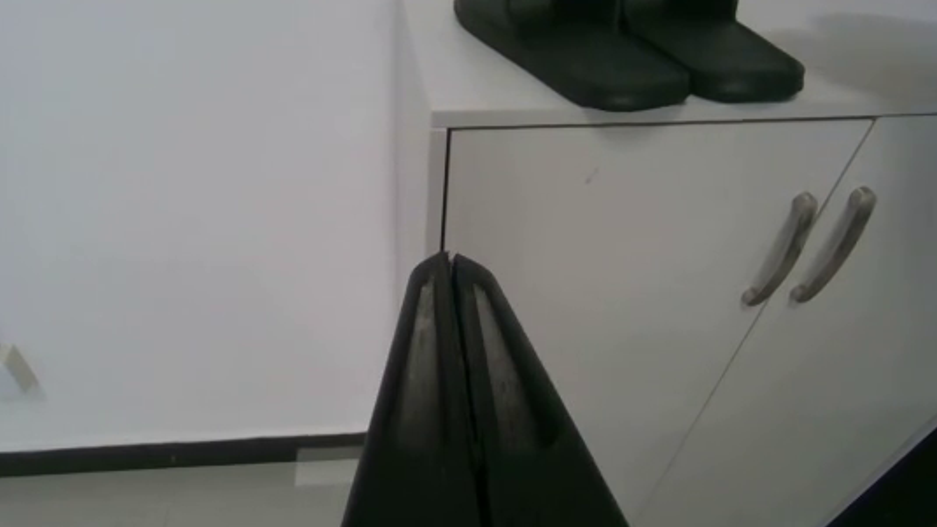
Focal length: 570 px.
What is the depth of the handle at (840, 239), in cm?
36.8
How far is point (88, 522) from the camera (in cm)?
85.5
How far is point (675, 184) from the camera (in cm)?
32.2
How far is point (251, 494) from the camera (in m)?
0.892
